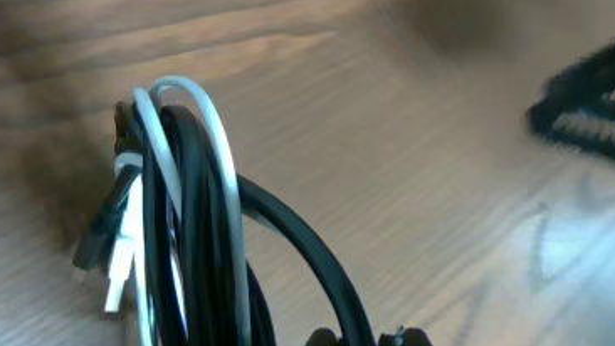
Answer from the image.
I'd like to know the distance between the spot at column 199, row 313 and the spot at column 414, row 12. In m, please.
0.281
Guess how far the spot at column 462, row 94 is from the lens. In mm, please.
356
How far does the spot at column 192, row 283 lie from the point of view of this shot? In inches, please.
4.2
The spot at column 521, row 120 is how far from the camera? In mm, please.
388
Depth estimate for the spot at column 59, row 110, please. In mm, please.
226
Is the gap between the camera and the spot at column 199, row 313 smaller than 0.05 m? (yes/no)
no
